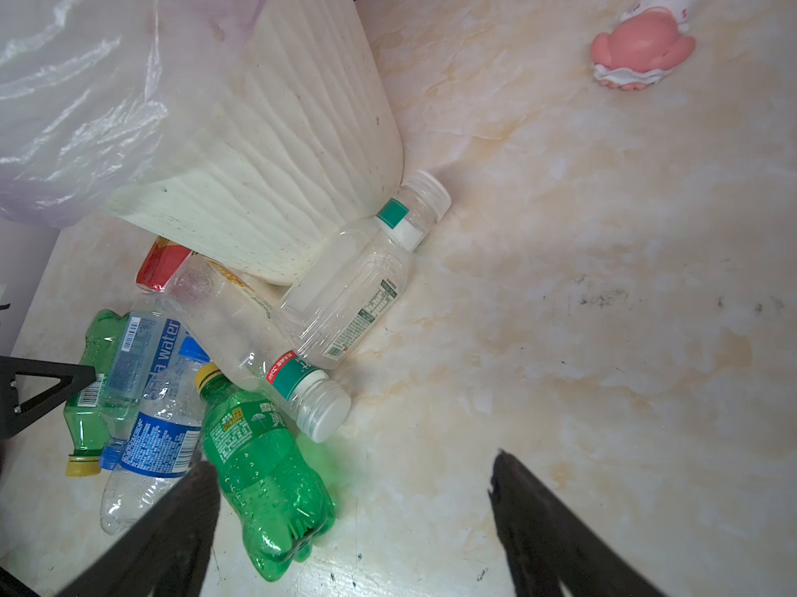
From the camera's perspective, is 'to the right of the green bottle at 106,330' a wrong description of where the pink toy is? no
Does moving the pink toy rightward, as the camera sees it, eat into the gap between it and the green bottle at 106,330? no
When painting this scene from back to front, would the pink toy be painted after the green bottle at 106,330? yes
